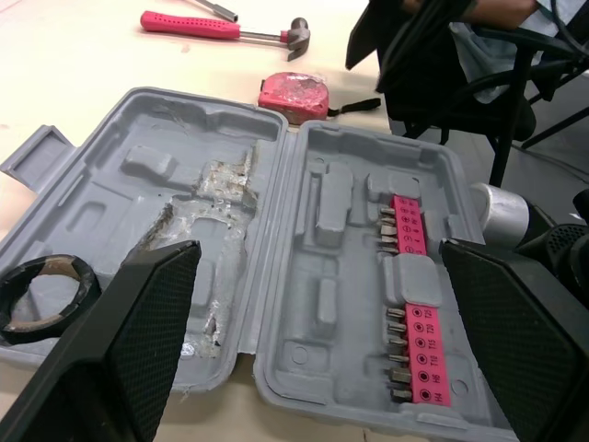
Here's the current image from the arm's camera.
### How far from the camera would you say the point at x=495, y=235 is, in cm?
34.1

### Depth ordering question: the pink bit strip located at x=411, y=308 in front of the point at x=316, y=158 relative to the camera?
yes

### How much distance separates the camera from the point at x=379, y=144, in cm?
26.2

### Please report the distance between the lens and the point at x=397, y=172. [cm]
26.4

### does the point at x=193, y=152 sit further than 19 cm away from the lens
yes

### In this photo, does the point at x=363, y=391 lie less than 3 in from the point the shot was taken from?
no

